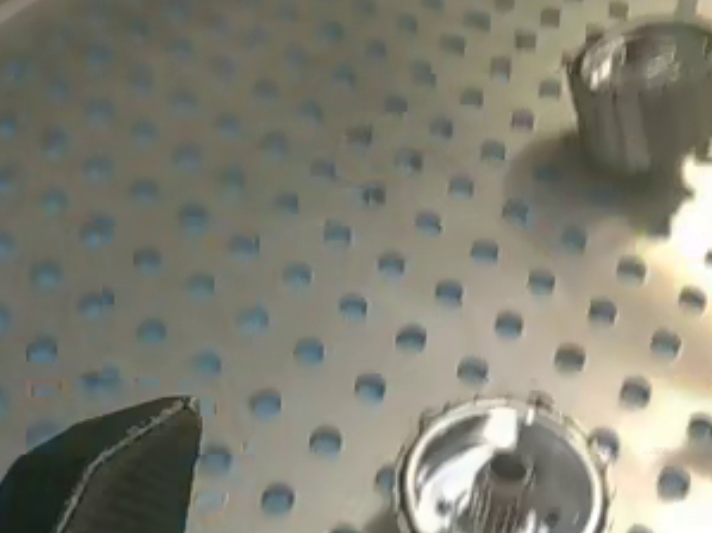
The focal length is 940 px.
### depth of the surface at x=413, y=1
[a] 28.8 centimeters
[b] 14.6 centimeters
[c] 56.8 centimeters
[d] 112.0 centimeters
[a] 28.8 centimeters

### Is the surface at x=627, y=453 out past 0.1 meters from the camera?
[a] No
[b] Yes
[b] Yes

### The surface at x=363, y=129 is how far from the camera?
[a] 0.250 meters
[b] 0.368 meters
[a] 0.250 meters

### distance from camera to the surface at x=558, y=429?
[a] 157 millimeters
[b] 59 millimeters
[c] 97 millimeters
[a] 157 millimeters

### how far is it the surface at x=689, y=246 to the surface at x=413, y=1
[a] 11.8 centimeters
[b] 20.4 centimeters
[a] 11.8 centimeters

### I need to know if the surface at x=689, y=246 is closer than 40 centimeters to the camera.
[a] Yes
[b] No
[a] Yes

